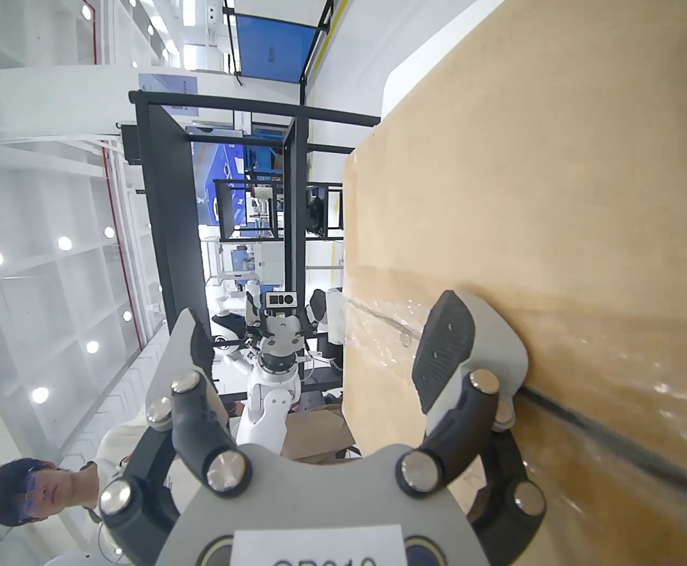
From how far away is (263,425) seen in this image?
0.459 meters

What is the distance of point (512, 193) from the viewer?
0.269 ft

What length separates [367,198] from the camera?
0.542 ft

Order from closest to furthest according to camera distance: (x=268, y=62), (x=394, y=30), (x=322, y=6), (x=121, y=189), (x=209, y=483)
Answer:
(x=209, y=483), (x=394, y=30), (x=322, y=6), (x=268, y=62), (x=121, y=189)

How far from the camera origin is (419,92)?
0.376ft

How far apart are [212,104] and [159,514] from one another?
64.1 centimetres

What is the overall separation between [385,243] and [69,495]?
1.146 m

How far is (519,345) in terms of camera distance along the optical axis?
7.8 centimetres

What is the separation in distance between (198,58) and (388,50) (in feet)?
11.310

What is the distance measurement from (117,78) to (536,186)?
176.15 inches

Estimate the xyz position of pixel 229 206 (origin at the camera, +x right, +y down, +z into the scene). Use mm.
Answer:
(-659, -468, 1522)

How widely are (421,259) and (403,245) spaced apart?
0.015 meters

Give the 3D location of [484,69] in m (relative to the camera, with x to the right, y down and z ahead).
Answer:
(0.049, -0.074, 0.083)

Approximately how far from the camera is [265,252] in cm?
311.6

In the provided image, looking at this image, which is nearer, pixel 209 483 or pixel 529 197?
pixel 209 483

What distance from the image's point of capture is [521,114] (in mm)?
74

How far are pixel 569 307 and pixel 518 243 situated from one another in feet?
0.078

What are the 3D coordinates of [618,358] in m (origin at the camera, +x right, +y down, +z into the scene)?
(0.070, 0.018, 0.062)

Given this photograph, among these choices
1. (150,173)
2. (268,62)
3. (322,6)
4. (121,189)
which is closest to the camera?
(150,173)

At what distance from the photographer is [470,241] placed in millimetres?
98

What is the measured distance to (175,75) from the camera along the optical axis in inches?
112.30

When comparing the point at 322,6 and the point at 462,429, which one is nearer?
the point at 462,429

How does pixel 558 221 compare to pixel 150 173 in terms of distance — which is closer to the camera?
pixel 558 221
